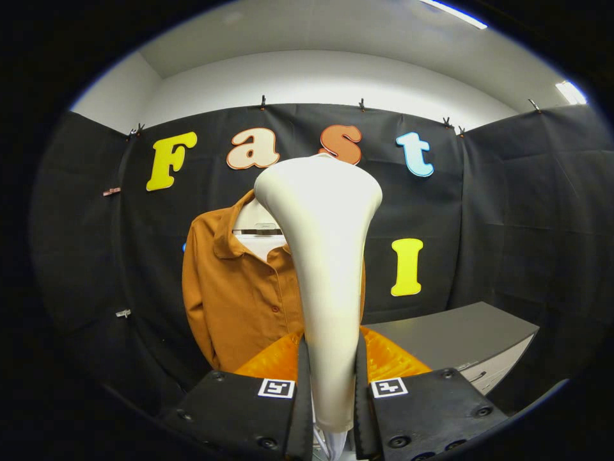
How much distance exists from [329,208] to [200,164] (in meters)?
0.90

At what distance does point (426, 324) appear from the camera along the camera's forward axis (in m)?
0.48

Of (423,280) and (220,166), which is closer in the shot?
(220,166)

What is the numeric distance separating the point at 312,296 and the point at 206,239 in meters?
0.41

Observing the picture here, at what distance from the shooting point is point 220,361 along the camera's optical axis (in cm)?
39.9

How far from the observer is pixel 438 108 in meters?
0.89

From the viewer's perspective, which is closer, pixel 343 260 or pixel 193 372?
pixel 343 260

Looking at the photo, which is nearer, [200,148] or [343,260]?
[343,260]

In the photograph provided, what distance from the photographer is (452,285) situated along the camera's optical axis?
3.011 ft

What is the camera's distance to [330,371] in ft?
0.31

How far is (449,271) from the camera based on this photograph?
2.968ft

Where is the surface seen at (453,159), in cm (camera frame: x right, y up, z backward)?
(77.6, 46.1, -87.6)

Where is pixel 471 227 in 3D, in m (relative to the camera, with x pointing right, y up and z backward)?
(0.861, 0.029, -0.862)

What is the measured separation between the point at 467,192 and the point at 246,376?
4.089 ft

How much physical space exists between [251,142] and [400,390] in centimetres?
96.4

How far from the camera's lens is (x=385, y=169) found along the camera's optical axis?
85.6 cm

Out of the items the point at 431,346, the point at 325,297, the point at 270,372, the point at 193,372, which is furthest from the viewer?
the point at 193,372

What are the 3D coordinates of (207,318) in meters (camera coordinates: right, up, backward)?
(-0.240, -0.227, -0.409)

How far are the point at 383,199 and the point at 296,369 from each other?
0.89 meters

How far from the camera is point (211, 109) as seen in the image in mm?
826

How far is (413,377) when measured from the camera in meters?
0.06

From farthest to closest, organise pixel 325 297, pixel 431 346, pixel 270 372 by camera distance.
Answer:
1. pixel 431 346
2. pixel 325 297
3. pixel 270 372

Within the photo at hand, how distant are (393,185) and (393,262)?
1.333 ft
